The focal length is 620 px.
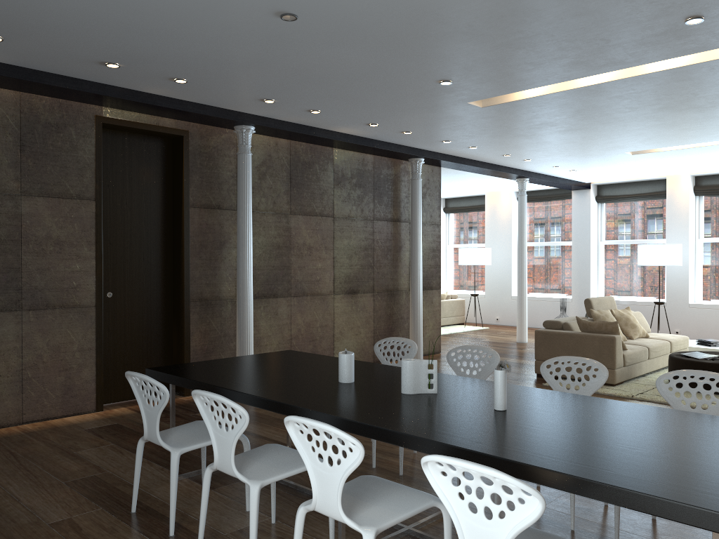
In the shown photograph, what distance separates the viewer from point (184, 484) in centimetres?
397

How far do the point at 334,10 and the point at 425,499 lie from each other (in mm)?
2930

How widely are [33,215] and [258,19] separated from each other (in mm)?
2886

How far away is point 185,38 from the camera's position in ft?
14.4

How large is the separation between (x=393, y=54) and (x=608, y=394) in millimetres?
4253

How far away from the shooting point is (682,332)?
11.3 m

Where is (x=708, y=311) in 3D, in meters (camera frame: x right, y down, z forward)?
(6.19, 0.75, 11.03)

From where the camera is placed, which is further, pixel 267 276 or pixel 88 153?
pixel 267 276

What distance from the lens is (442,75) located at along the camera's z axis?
5257 mm

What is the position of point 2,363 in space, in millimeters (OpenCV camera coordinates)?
(-3052, 807, 5322)

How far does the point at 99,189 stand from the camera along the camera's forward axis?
5.90 metres

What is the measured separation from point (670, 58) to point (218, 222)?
458 cm

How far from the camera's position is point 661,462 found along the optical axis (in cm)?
214

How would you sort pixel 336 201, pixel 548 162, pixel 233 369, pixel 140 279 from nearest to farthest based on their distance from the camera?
pixel 233 369 → pixel 140 279 → pixel 336 201 → pixel 548 162

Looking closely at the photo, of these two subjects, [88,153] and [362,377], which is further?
[88,153]

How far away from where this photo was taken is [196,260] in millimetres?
6646

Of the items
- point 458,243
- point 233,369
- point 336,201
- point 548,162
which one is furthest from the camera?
point 458,243

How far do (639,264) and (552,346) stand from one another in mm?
4244

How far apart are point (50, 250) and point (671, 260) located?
933cm

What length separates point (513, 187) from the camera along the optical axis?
13.2m

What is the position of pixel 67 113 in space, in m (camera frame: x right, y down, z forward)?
(-2.67, -1.43, 5.69)

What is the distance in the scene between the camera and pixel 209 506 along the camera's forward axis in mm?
3619

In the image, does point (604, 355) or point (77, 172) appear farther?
point (604, 355)
